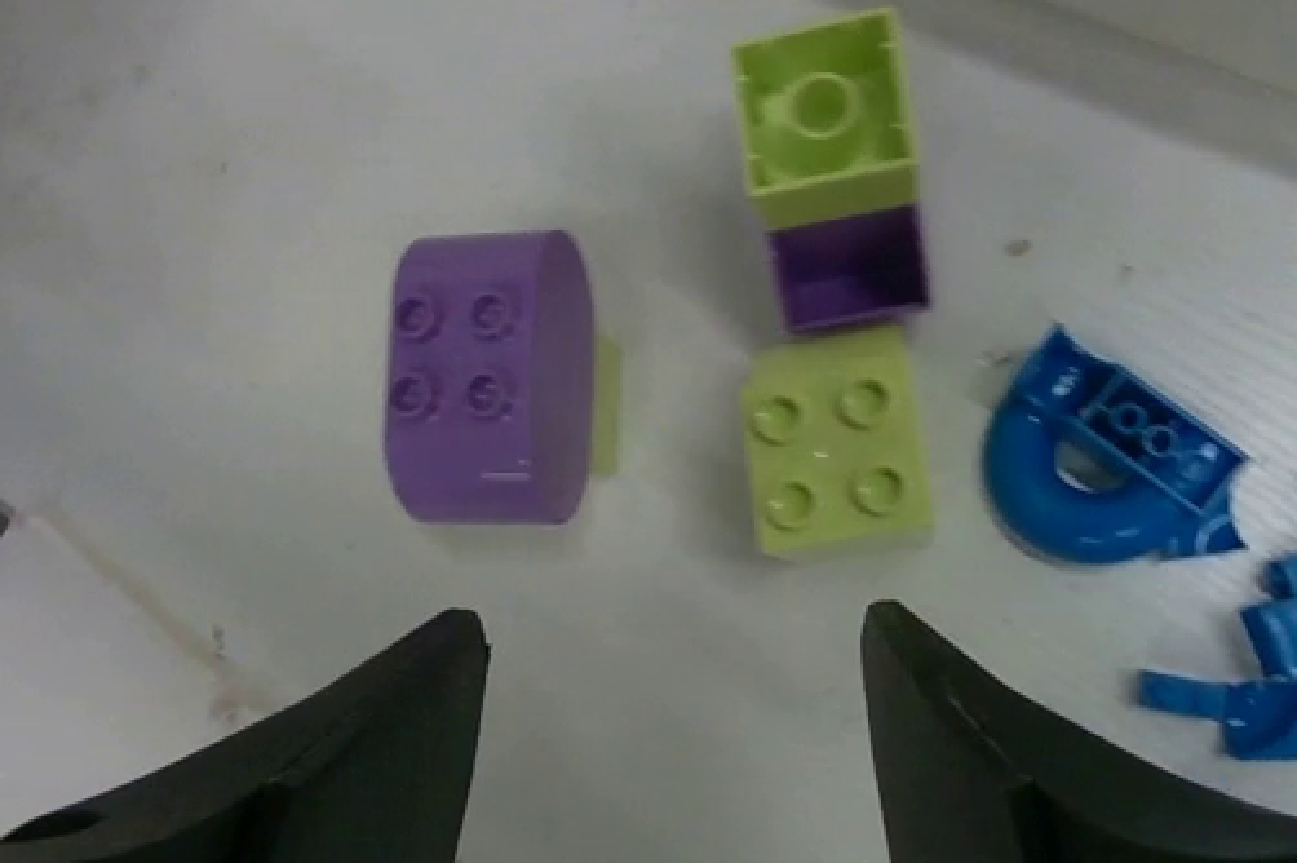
- Would it be a mistake to describe the purple lego near (x=492, y=308) as being to the right of the lime brick near (x=833, y=430) in this photo?
= yes
- If the robot grabbed the lime brick near (x=833, y=430) when it meant to grab the purple lego near (x=492, y=308), did it err to the left or right?
= right
